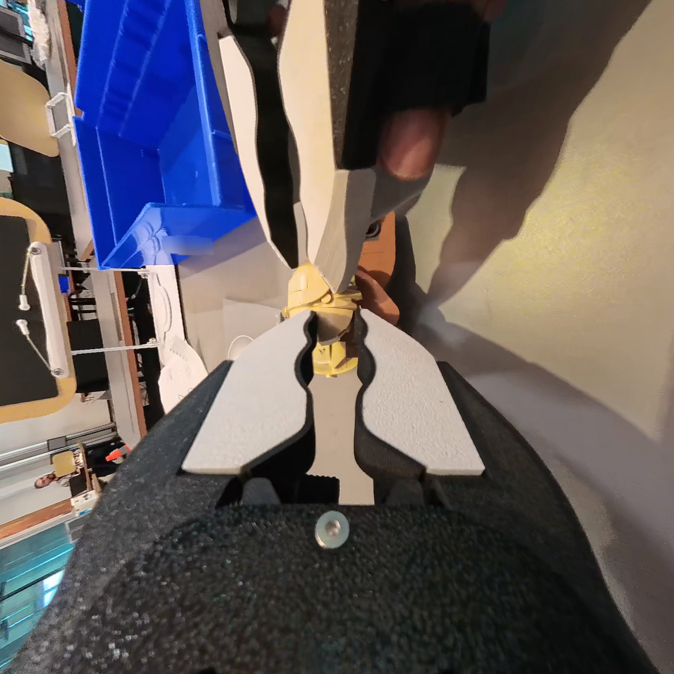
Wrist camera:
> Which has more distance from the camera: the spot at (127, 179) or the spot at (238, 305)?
the spot at (127, 179)
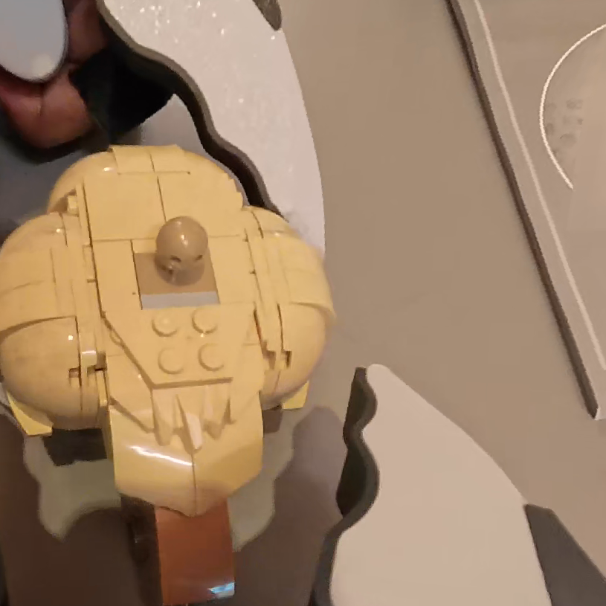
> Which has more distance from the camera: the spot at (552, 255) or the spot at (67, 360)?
the spot at (552, 255)
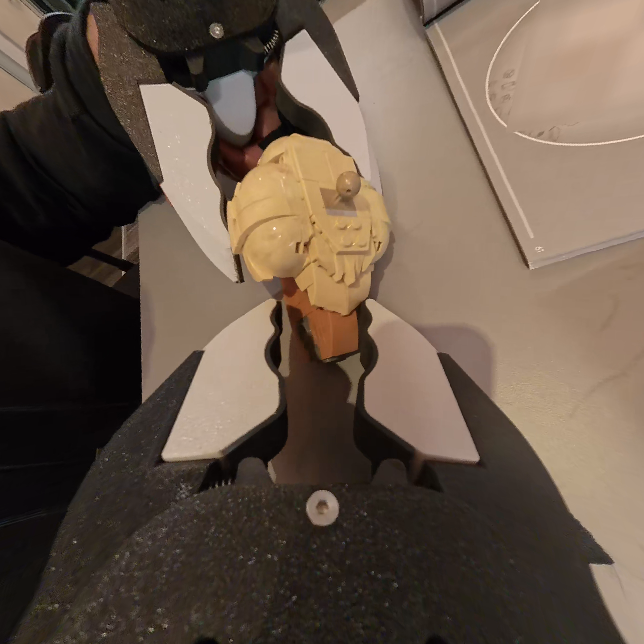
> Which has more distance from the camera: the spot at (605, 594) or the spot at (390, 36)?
the spot at (390, 36)
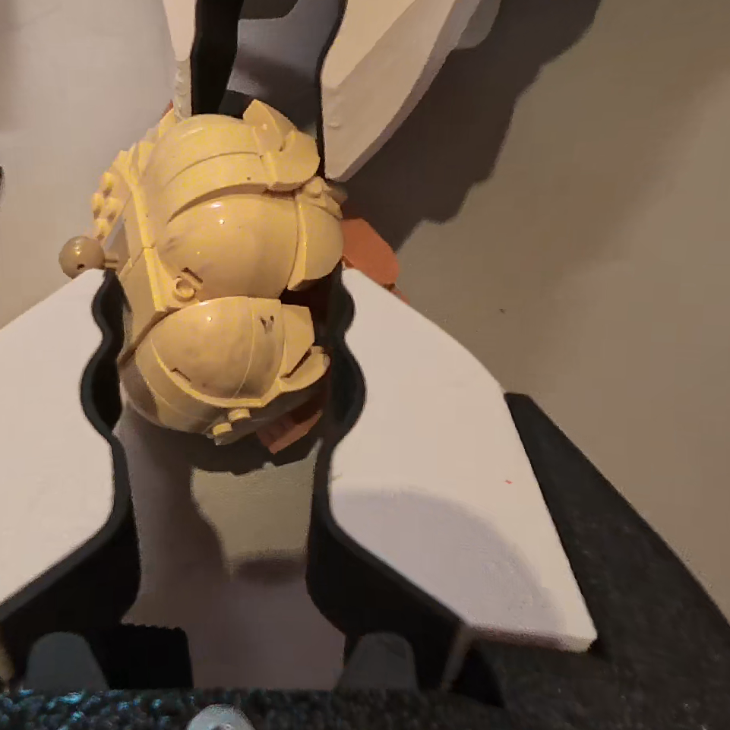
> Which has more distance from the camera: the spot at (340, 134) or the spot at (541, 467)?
the spot at (340, 134)
